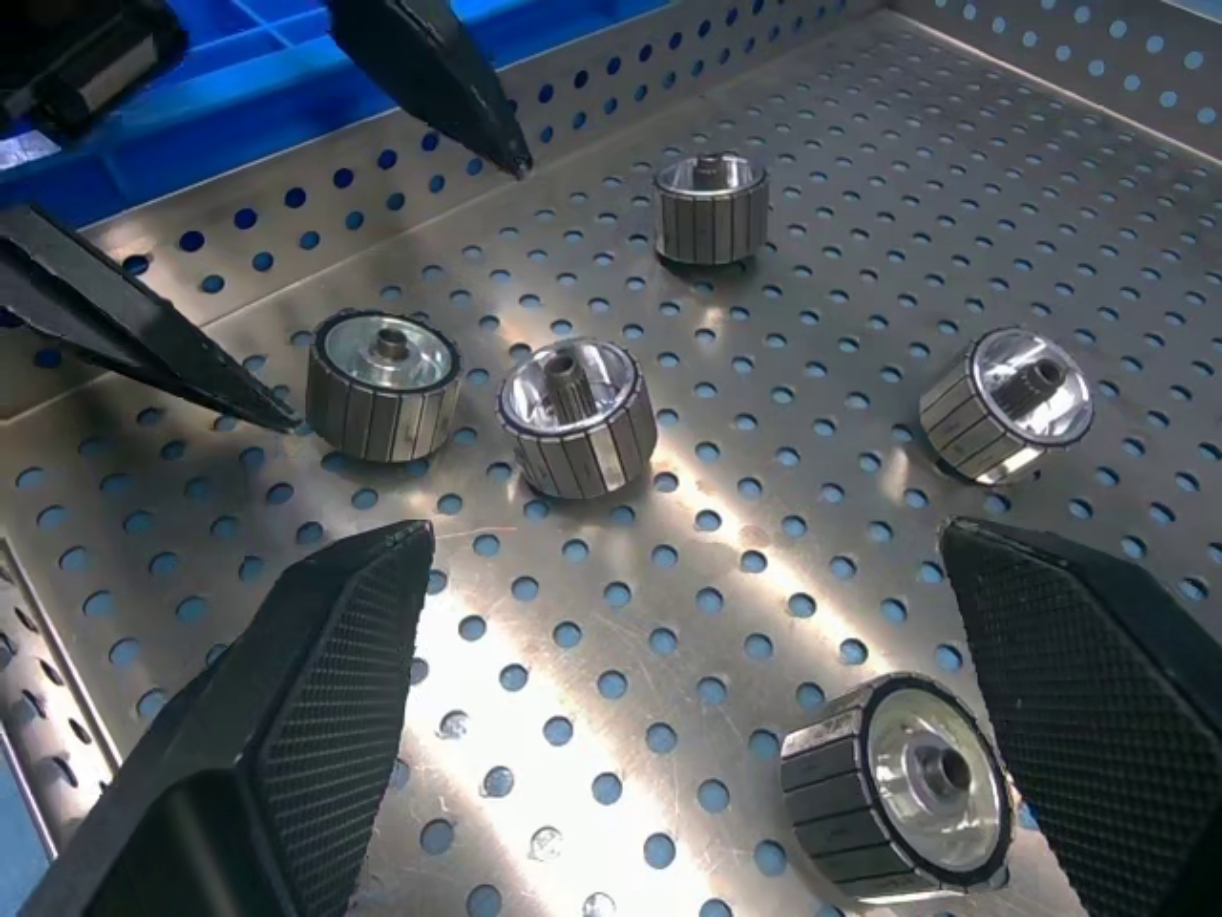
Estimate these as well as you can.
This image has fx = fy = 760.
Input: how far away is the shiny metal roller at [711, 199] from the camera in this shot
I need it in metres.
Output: Around 0.248 metres.
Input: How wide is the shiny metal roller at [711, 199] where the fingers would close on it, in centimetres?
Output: The shiny metal roller at [711, 199]: about 3.9 centimetres.
